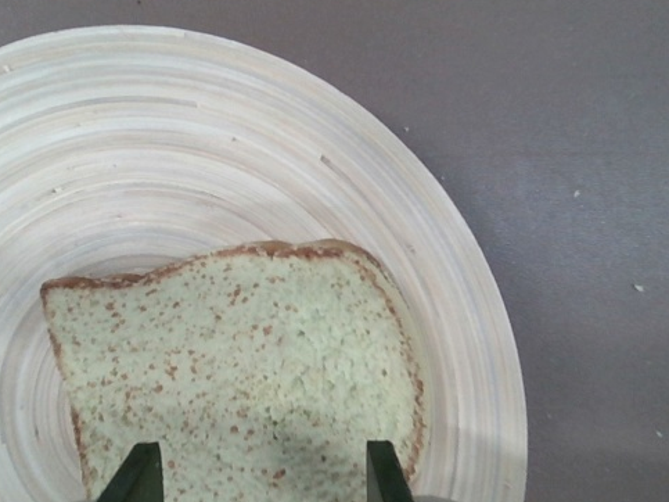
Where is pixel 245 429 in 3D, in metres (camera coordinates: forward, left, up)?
(0.197, 0.033, -0.067)

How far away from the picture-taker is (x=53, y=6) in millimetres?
231

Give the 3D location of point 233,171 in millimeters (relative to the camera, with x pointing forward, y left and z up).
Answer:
(206, 39, 31)

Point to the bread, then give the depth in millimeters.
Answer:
(241, 366), 197 millimeters

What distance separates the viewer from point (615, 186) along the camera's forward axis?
224 millimetres

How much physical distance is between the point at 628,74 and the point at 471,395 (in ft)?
0.472

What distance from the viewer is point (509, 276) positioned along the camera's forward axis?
0.225m

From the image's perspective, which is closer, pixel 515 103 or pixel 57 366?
pixel 57 366

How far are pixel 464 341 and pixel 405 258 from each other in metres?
0.036

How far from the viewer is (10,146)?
0.646 feet

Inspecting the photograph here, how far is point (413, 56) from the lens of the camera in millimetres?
227

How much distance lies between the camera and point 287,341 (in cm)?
19.3

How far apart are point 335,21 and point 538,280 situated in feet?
0.447

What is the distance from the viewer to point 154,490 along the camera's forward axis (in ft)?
0.473

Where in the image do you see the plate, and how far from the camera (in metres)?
(6, 185), 0.202 metres

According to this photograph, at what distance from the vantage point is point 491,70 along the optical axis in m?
0.225

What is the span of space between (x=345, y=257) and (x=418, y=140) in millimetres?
69

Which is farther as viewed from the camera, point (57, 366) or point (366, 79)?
point (366, 79)
